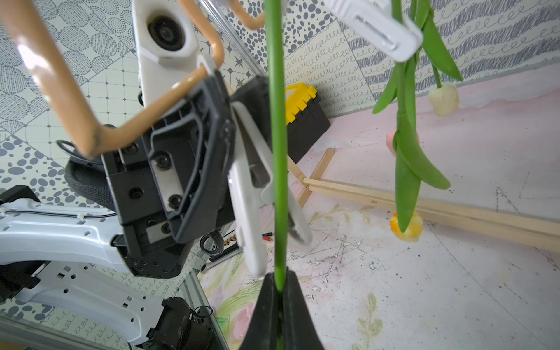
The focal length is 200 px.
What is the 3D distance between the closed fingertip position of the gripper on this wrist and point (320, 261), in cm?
33.8

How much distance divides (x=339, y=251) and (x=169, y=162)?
14.40 inches

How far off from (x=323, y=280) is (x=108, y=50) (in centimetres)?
81.0

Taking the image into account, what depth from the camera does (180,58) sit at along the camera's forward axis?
0.132 meters

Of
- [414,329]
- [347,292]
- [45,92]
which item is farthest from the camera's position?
[347,292]

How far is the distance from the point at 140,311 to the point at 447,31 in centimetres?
81.2

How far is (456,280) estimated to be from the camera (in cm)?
25.3

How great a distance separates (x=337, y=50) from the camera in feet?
1.940

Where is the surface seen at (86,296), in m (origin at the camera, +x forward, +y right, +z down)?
(0.313, -0.305, 0.187)

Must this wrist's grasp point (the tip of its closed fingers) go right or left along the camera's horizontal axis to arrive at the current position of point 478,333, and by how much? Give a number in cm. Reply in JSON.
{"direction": "right", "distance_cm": 22.1}

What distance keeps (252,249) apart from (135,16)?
146 mm

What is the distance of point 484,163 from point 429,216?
0.126 metres

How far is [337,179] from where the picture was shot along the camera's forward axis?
521mm

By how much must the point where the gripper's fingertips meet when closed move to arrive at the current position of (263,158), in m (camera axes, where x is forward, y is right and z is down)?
(-0.020, -0.006, -0.055)

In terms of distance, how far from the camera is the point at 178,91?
73 millimetres

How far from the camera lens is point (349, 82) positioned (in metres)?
0.644

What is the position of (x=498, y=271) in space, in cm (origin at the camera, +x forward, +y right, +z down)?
(23.4, 26.5, 11.2)

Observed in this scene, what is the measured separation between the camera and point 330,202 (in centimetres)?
48.4

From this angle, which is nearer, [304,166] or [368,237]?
[368,237]

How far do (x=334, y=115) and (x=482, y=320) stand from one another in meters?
0.679

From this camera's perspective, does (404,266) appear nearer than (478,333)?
No

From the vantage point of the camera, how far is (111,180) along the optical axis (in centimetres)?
10.7

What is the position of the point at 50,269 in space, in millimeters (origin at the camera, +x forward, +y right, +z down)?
(288, -333, 136)

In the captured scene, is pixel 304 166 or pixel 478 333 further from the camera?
pixel 304 166

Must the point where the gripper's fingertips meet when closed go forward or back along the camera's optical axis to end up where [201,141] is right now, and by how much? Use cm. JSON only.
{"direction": "back", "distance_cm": 2.6}

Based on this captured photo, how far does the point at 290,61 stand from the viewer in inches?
28.35

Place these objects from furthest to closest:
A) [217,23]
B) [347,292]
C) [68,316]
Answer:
[217,23]
[68,316]
[347,292]
